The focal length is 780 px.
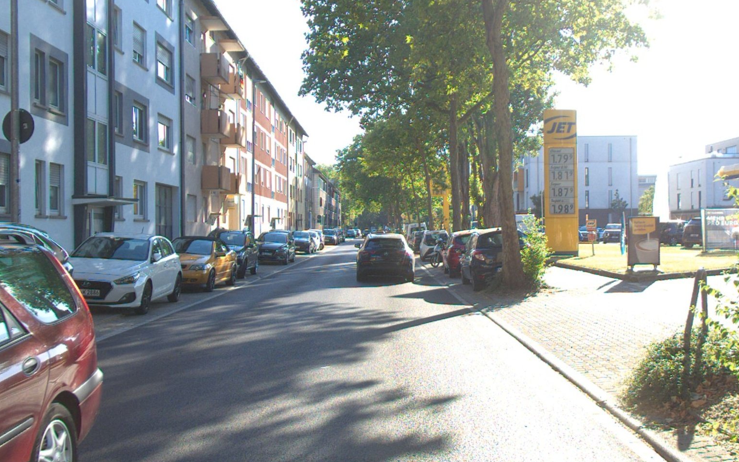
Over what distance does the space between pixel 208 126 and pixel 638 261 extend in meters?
24.8

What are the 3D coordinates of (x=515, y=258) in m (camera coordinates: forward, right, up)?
(18.06, 3.41, -0.61)

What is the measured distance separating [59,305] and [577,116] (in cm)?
3054

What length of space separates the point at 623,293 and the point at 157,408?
12219 mm

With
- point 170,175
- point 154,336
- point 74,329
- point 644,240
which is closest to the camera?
point 74,329

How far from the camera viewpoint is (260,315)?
46.9ft

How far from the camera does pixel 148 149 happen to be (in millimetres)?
30661

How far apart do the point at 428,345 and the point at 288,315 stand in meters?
4.53

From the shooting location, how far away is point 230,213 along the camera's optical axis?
50.6m

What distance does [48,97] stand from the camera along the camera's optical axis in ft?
70.7

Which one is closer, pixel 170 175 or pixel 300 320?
pixel 300 320

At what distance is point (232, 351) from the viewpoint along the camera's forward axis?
32.6 ft

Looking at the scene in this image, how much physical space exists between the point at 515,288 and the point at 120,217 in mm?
15700

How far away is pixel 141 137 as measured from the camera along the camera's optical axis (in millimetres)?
30399

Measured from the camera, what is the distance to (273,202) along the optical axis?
221ft

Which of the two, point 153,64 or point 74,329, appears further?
point 153,64

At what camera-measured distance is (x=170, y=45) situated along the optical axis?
33914 mm

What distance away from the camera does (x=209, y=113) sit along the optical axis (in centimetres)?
3967

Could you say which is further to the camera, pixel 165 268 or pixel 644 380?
pixel 165 268

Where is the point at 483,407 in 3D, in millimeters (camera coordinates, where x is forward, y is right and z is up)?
(6823, 1003, -1473)

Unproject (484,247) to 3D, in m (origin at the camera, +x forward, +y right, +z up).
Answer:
(19.76, 2.92, -0.41)

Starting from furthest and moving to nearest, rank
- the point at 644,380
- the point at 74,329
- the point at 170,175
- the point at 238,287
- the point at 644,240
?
1. the point at 170,175
2. the point at 238,287
3. the point at 644,240
4. the point at 644,380
5. the point at 74,329

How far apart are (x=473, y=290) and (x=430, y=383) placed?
1227 cm
